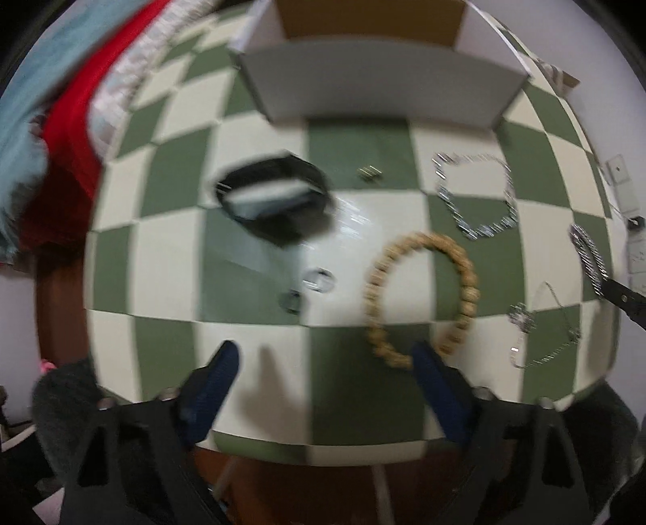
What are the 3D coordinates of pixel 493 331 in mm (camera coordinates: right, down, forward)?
(107, 36, 128)

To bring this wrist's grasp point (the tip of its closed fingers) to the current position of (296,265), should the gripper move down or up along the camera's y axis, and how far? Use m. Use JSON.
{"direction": "up", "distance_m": 0.039}

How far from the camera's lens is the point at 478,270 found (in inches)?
5.22

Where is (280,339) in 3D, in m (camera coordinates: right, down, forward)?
(-0.027, 0.038, 0.141)

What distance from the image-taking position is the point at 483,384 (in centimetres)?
12.5

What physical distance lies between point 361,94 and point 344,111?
21 mm

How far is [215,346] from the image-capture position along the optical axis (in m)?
0.144

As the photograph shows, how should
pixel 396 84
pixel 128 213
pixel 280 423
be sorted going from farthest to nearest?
pixel 128 213 > pixel 280 423 > pixel 396 84

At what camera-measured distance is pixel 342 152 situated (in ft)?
0.482

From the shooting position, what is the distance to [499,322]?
0.128 metres

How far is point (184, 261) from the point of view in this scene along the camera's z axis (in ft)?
0.498

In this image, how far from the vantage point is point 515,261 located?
0.426 ft

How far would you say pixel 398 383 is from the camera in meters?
0.132

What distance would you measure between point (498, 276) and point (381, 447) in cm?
13.3

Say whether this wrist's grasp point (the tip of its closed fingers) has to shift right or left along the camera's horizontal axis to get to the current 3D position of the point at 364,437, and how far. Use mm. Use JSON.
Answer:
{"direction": "right", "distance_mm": 25}

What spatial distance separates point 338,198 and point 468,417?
130 millimetres

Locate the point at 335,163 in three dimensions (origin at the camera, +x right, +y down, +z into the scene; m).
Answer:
(0.007, -0.070, 0.147)

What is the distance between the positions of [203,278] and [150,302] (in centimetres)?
5.5

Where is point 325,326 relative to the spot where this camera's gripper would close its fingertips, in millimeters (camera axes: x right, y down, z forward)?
(0, -5, 8)

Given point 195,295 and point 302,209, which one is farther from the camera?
point 195,295

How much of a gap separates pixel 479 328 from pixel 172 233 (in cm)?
21.8

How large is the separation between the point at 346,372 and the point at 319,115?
171mm

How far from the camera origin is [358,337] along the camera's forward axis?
0.448 ft

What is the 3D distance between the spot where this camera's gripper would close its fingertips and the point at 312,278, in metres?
0.035

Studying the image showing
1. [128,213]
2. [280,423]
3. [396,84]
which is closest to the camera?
[396,84]

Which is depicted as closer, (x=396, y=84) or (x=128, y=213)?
(x=396, y=84)
